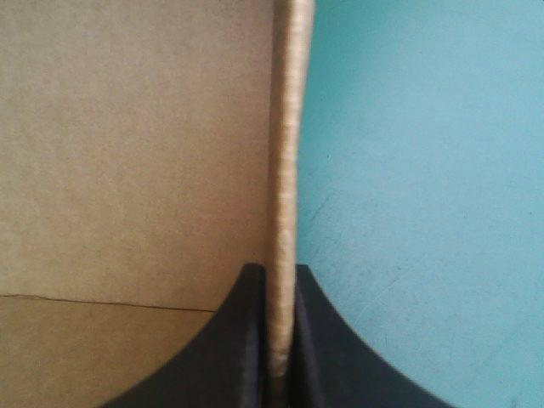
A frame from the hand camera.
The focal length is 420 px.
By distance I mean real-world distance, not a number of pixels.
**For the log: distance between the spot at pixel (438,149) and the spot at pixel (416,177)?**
0.034 m.

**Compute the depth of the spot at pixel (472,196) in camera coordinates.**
0.359 m.

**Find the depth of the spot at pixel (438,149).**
0.375 m.

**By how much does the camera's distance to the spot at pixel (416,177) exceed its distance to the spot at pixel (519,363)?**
0.054 m.

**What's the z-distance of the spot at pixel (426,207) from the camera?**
0.358 m.

